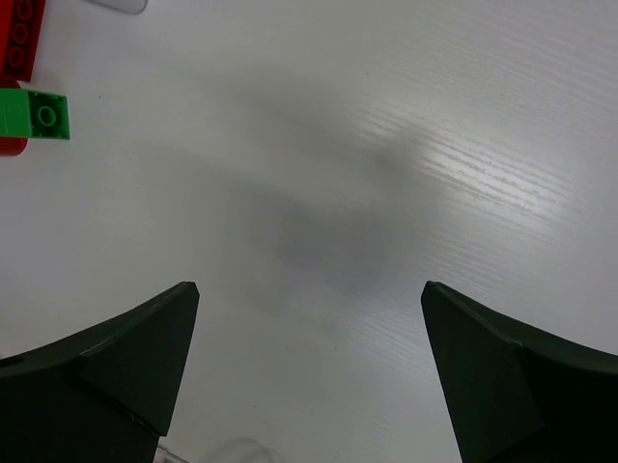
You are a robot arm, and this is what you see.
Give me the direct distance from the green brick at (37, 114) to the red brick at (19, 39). 5.6 centimetres
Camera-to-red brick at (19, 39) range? 25.8 centimetres
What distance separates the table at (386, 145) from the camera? 23.5 centimetres
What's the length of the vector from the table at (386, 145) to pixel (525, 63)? 8.8 centimetres
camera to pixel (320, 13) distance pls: 22.8 centimetres
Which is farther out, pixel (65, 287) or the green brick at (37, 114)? pixel (65, 287)
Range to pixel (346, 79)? 23.2 centimetres
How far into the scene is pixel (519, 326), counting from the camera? 9.8 centimetres
